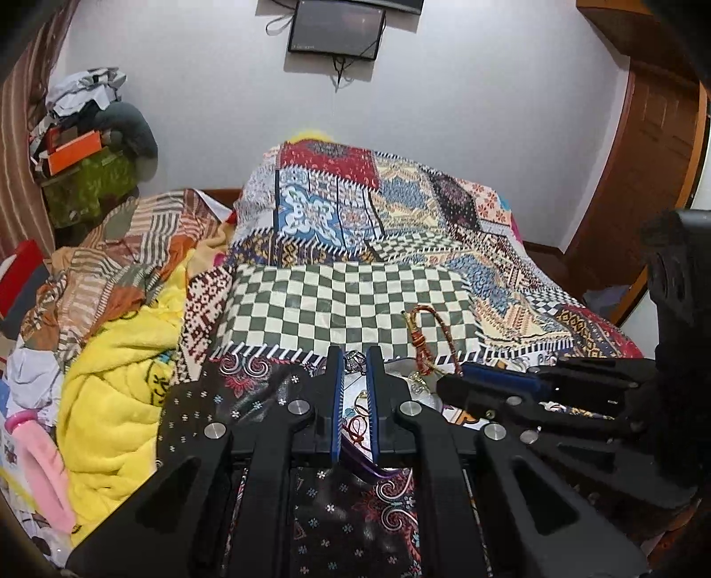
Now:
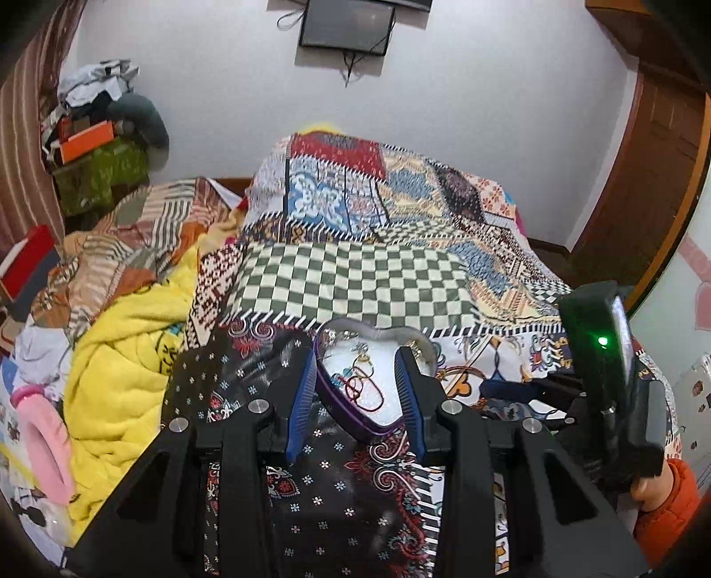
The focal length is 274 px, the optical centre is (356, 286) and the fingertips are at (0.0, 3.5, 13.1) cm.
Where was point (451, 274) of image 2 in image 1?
[453, 294]
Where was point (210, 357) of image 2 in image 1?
[202, 395]
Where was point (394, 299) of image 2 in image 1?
[395, 325]
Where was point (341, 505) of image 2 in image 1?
[350, 546]
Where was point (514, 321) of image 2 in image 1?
[519, 341]
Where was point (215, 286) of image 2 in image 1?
[204, 313]
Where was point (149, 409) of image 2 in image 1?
[143, 443]
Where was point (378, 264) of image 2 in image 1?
[377, 287]
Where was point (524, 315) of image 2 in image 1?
[528, 333]
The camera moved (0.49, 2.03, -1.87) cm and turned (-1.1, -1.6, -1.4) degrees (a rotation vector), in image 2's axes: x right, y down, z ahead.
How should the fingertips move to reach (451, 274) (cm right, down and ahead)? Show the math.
Match in image 1: (453, 294)
Lens distortion: too large to triangulate
Depth by eye: about 29.9 cm
Right of the camera: about 10.8 cm
Down from the camera: about -1.4 cm
Offset = (right, down, depth) - fingertips = (10.8, -1.4, 29.9) - (0.0, 3.5, 13.1) = (10.8, -4.9, 16.8) cm
If I closed now, would that point be between the fingertips? no
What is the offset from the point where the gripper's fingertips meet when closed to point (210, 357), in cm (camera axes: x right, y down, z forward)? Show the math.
Match in image 1: (202, 395)
Lens distortion: too large to triangulate
Depth by eye: about 20.8 cm
Right of the camera: about -12.7 cm
Down from the camera: about 6.1 cm
Offset = (right, down, depth) - fingertips = (-12.7, 6.1, 20.8) - (0.0, 3.5, 13.1) = (-12.7, 2.6, 7.7) cm
If I closed now, would that point be between the fingertips? no
